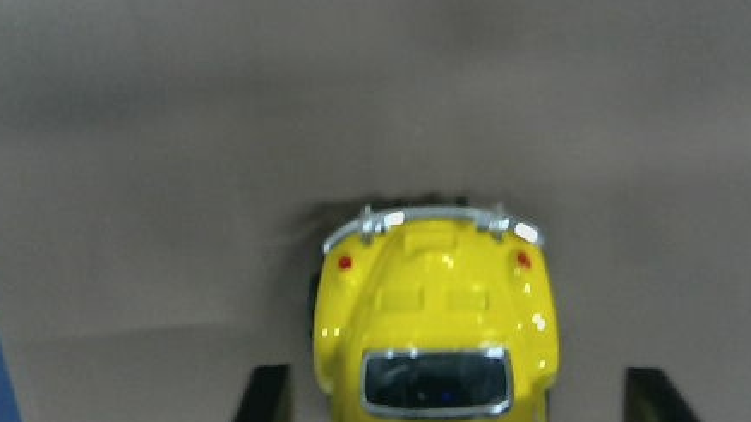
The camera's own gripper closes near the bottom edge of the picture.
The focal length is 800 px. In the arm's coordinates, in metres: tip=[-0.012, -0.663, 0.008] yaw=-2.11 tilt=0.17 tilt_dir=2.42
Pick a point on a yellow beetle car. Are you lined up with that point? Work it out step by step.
Yellow beetle car: at (434, 331)
Spot straight below the gripper: (453, 406)
Error right in the image ≈ -0.004 m
Error up in the image ≈ 0.024 m
Image right, in the arm's axes = (cos(yaw), sin(yaw)) = (cos(-2.11), sin(-2.11)) = (-0.513, -0.858)
Image up, in the arm's axes = (-sin(yaw), cos(yaw)) = (0.858, -0.513)
Move = error right × image right + error up × image up = -0.004 × (-0.513, -0.858) + 0.024 × (0.858, -0.513) = (0.023, -0.009) m
Target = tip + move = (-0.012, -0.663) + (0.023, -0.009) = (0.011, -0.672) m
Distance to move = √(0.023² + (-0.009)²) = 0.025 m
Lined up (within 0.02 m)? 0.025 ≥ 0.02, so no
